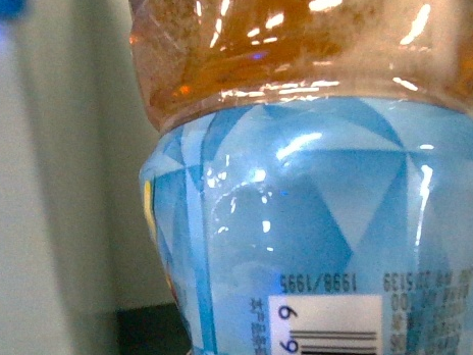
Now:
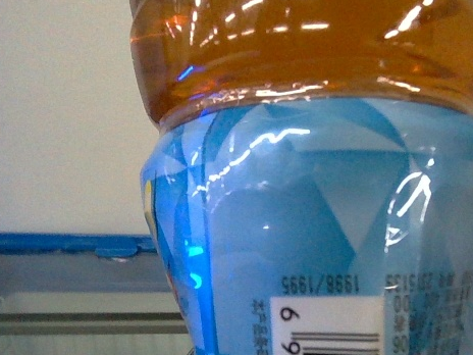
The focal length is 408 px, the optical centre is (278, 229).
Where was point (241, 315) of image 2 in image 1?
moved
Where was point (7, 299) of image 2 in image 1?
out of view
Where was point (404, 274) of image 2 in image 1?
moved
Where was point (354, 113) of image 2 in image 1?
moved
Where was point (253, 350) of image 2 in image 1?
moved
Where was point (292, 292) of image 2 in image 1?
moved
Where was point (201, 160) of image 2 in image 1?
moved
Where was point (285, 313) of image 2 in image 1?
moved
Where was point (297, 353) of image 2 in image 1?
moved
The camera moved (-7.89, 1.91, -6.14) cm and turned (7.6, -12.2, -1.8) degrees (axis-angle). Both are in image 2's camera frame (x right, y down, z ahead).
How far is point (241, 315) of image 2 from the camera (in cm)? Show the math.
In image 1: it moved, so can't triangulate
Depth ≈ 6.0 cm
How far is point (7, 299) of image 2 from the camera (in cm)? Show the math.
In image 1: out of view, so can't triangulate
Depth ≈ 61.2 cm
